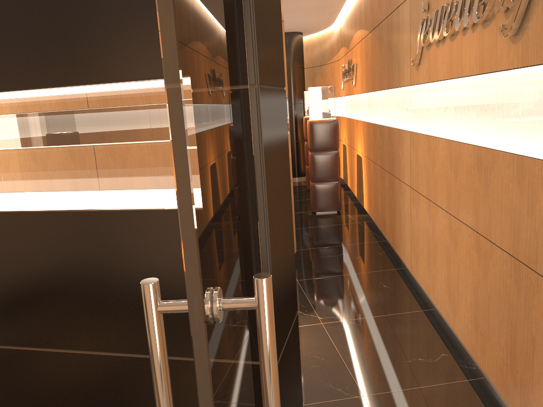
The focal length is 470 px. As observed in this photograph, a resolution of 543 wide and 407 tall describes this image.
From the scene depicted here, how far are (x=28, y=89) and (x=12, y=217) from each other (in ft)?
1.46

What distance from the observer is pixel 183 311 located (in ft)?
2.05

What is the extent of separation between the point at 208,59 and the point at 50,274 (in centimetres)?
127

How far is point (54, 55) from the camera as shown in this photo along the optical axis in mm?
1462

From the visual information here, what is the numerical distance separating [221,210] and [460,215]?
2706 mm

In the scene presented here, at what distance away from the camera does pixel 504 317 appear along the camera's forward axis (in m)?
2.51

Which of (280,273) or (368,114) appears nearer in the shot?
(280,273)

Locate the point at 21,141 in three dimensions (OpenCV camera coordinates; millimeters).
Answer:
(-829, -206, 1558)

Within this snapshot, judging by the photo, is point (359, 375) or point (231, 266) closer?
point (231, 266)

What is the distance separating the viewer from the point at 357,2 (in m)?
6.97

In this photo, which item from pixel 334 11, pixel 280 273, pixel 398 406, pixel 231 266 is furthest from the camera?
pixel 334 11

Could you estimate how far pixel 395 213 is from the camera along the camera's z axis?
5.07 meters

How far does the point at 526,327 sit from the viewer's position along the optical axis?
2266 millimetres

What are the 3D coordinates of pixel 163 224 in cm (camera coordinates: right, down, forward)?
(-34, 7, 150)

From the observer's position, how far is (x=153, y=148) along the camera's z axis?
1.46m

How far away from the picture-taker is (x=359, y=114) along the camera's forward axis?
7.39 metres

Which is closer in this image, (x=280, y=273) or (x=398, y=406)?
(x=280, y=273)

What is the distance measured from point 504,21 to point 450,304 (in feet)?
6.38

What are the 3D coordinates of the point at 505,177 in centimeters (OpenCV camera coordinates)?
(119, -13, 241)

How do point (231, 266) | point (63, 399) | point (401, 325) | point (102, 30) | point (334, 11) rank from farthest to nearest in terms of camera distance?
point (334, 11), point (401, 325), point (63, 399), point (102, 30), point (231, 266)

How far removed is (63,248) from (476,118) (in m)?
2.31

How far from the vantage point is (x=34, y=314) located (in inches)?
66.7

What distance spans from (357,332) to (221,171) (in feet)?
10.4
